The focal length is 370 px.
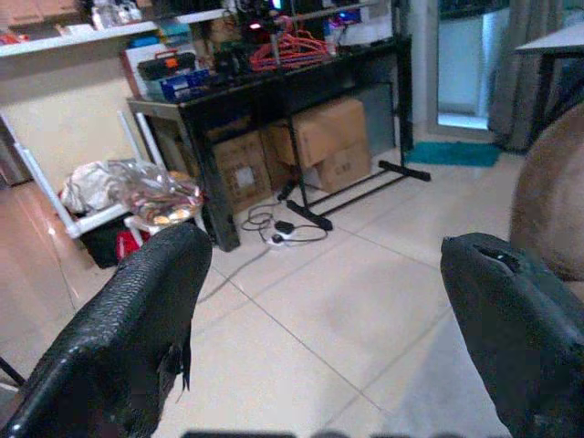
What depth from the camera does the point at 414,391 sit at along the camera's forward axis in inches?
27.48

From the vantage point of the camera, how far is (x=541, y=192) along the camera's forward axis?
2.229ft

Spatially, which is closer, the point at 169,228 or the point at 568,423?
the point at 568,423

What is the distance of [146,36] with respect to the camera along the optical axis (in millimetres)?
1745

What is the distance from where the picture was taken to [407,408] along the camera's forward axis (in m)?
0.702

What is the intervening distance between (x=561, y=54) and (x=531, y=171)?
1.593ft

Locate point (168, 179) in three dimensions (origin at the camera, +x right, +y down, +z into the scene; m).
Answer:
(-0.510, -0.151, 1.467)

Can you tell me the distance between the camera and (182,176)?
1.550 metres

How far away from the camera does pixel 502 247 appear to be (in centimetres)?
7.8

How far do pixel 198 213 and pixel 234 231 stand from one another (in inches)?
7.09

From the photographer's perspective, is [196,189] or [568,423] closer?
[568,423]

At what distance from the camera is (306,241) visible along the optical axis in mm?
1643

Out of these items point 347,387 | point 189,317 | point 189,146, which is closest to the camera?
point 189,317

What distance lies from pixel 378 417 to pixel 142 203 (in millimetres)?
1122

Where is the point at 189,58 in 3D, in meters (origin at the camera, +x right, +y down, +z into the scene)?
(-0.510, -0.746, 1.745)

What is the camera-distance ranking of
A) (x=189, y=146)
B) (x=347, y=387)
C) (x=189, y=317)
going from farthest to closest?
(x=189, y=146) → (x=347, y=387) → (x=189, y=317)

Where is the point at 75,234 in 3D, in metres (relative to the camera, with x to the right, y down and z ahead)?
(-0.954, 0.074, 1.587)

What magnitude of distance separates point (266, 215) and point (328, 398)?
1052 mm

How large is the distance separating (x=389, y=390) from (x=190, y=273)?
1049 millimetres

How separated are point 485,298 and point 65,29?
80.59 inches

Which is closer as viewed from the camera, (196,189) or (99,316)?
(99,316)

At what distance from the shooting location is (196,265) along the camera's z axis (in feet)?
0.287

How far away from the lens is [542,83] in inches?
40.10
